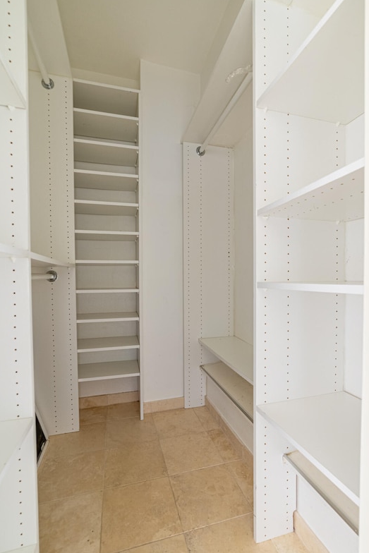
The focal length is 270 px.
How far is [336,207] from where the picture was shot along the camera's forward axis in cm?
97

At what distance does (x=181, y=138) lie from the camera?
2293mm

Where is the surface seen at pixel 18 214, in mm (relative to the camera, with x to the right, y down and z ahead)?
(-529, -192, 919)

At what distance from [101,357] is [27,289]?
1.66m

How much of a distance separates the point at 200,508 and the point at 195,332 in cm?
120

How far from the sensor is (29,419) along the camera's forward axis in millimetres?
889

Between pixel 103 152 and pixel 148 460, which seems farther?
pixel 103 152

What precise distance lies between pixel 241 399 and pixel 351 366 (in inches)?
24.8

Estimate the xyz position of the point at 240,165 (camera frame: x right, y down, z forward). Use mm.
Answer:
(452, -861, 2196)

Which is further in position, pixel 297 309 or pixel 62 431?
pixel 62 431

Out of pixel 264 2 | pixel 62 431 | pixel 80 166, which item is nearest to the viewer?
pixel 264 2

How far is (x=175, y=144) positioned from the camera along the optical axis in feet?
7.54

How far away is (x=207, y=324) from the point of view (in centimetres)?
224

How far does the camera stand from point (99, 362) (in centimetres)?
240

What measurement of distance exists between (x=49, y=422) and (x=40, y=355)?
18.9 inches

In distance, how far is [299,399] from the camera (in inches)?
42.4

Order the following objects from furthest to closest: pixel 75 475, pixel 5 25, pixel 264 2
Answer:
1. pixel 75 475
2. pixel 264 2
3. pixel 5 25

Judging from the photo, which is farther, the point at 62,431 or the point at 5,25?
the point at 62,431

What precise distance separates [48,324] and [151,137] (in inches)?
63.7

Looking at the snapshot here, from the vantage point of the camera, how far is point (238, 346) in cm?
197

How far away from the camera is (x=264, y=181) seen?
109 centimetres

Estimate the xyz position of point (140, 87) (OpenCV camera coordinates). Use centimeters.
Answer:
(-33, -144, 224)

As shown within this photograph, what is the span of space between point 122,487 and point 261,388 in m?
0.96
